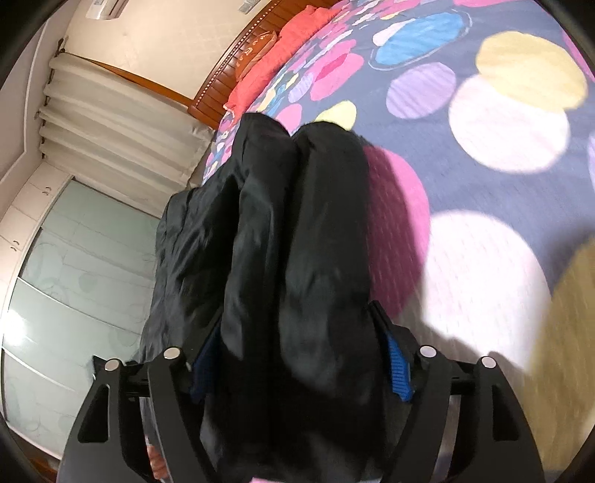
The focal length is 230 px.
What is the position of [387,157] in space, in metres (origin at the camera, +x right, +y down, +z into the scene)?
(0.068, -0.072, 0.160)

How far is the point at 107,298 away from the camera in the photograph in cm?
149.6

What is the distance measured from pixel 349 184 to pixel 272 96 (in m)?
0.692

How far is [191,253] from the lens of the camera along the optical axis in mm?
133

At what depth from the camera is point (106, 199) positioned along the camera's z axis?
1.838m

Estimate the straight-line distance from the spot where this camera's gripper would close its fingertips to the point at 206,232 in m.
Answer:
0.077

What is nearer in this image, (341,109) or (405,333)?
(405,333)

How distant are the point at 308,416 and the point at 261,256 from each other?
2.98 inches

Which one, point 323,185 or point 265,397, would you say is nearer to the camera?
point 265,397

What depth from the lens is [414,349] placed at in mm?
76

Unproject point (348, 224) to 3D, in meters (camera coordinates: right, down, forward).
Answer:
(0.025, -0.013, 0.116)

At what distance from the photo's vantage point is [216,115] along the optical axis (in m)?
1.477

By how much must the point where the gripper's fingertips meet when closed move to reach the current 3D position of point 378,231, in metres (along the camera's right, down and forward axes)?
(0.051, -0.048, 0.017)

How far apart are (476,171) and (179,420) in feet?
0.565

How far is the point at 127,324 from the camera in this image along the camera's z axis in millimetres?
1540

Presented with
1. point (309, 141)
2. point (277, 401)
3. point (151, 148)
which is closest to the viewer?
point (277, 401)

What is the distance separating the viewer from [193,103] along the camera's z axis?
1.392 meters

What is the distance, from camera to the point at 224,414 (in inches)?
2.92

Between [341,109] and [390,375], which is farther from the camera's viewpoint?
[341,109]

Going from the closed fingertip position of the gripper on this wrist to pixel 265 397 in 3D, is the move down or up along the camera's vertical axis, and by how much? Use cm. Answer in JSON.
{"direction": "down", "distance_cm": 2.8}

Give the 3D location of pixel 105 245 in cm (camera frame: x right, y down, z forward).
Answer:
(-195.2, -3.7, 167.5)

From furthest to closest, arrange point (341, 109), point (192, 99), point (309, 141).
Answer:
point (192, 99)
point (341, 109)
point (309, 141)

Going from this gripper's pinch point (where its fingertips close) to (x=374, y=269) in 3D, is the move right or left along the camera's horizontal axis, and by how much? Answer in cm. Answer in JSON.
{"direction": "right", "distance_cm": 4.5}

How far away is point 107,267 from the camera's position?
1.610 metres

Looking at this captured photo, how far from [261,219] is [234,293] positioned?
40 mm

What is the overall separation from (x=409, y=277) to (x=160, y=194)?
8.154 ft

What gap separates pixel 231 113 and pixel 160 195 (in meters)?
1.240
